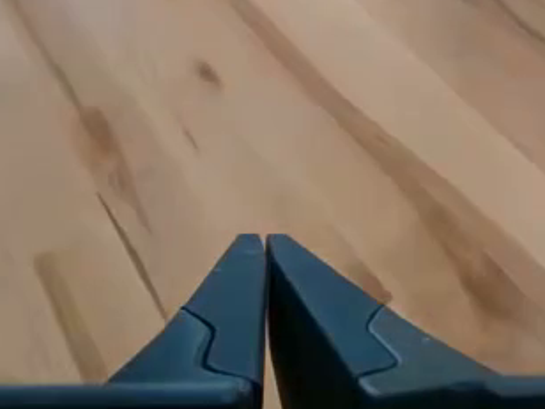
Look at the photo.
Input: If I'm looking through this camera, how far away is the surface at [533, 392] in cm?
Output: about 3.9 cm
Input: what depth is the surface at [147, 165] at
I need it in cm.
Output: about 29.2 cm
Input: Compute the depth of the surface at [506, 112] in camera coordinates. I need it in cm.
Output: about 28.1 cm
Input: What's the distance from my viewpoint to the surface at [326, 349] in cm?
Output: about 7.2 cm
Input: What's the straight distance from the surface at [179, 261] over to the surface at [533, 392] in cm?
Output: about 23.9 cm
Input: Camera-to-surface at [179, 261] range in cm?
Output: about 26.9 cm
Input: Determine the distance from the surface at [506, 112] to the surface at [147, 165]. I need it in cm.
Output: about 17.7 cm
